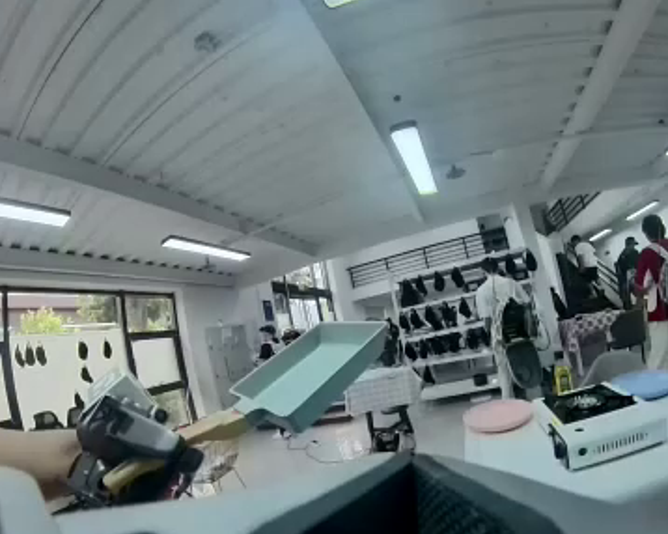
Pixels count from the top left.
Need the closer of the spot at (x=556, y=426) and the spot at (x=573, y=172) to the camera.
spot at (x=556, y=426)
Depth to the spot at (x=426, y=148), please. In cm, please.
286
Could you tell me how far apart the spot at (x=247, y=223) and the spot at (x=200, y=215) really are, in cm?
73
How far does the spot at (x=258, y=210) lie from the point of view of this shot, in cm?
369
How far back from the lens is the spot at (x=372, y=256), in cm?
671
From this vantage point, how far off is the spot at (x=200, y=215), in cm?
321
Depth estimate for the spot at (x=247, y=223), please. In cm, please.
385
